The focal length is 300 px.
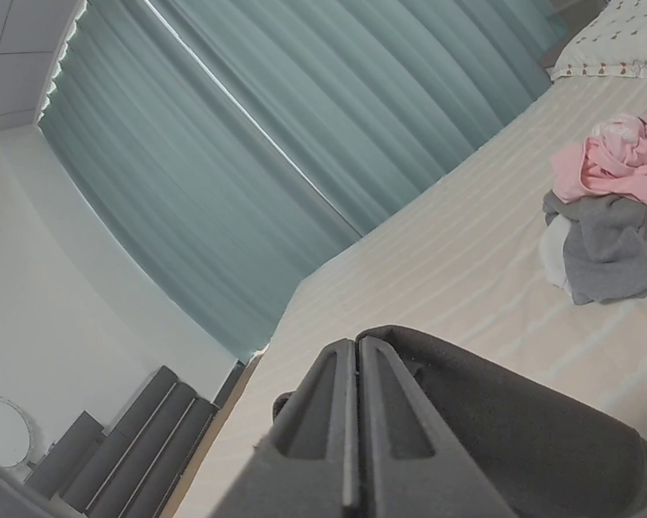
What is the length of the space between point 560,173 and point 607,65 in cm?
64.9

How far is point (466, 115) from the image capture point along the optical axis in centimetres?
122.9

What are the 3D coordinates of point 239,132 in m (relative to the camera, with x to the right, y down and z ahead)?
(-0.485, -0.688, 1.545)

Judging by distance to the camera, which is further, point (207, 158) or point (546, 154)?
point (207, 158)

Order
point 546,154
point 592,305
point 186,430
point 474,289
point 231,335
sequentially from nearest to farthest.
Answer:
point 592,305, point 474,289, point 546,154, point 186,430, point 231,335

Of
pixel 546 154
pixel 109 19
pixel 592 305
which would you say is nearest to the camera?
pixel 592 305

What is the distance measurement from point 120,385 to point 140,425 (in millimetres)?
357

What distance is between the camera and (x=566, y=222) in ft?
1.259

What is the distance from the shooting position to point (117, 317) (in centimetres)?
202.2

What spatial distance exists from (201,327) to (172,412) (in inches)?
28.81

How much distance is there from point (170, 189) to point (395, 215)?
152.0cm

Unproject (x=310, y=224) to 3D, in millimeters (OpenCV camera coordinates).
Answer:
(-78, -199, 1734)

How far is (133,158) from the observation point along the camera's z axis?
5.999ft

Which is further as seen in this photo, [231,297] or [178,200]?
[231,297]

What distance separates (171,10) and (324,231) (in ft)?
5.331

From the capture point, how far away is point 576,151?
1.025ft

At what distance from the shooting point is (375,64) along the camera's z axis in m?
1.205

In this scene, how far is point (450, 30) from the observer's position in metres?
1.038

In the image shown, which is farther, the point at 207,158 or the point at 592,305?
the point at 207,158

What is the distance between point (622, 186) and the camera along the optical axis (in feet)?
0.867

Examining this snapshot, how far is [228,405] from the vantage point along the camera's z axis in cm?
218.8

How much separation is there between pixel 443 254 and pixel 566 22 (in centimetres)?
137.9

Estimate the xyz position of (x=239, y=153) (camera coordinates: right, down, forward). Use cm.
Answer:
(-49.3, -58.7, 161.1)
